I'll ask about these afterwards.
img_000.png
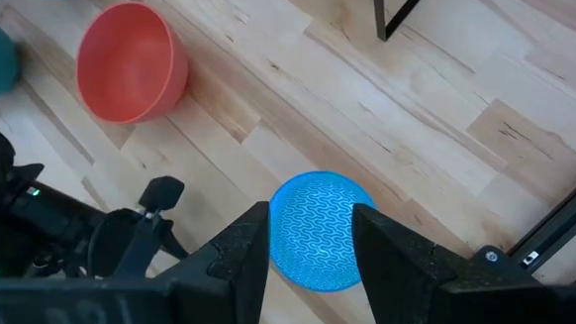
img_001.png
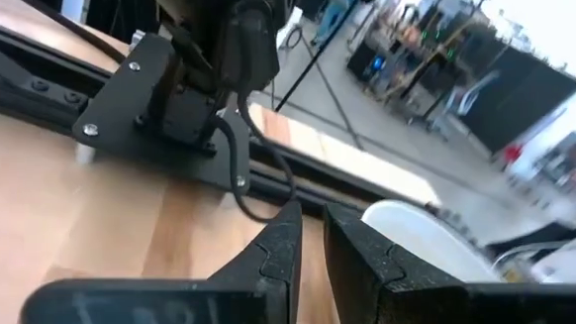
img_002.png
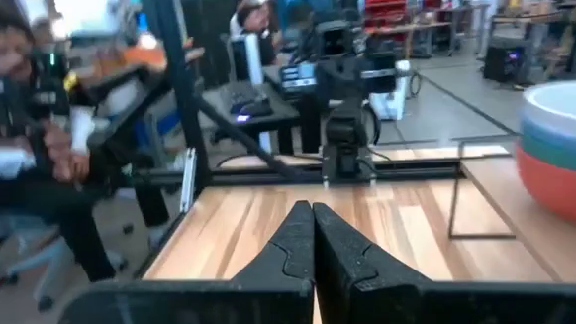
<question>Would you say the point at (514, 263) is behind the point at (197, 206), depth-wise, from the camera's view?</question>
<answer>No.</answer>
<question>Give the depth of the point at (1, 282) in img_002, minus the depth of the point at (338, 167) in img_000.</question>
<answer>1145 millimetres.</answer>
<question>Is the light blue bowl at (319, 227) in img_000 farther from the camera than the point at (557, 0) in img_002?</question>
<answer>No.</answer>
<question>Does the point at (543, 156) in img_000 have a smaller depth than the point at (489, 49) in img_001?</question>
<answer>Yes.</answer>
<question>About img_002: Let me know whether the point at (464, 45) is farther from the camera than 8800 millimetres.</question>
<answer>No.</answer>
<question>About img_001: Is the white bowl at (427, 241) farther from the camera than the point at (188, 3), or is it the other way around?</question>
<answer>The white bowl at (427, 241).</answer>
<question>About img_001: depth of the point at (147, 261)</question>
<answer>185 millimetres.</answer>
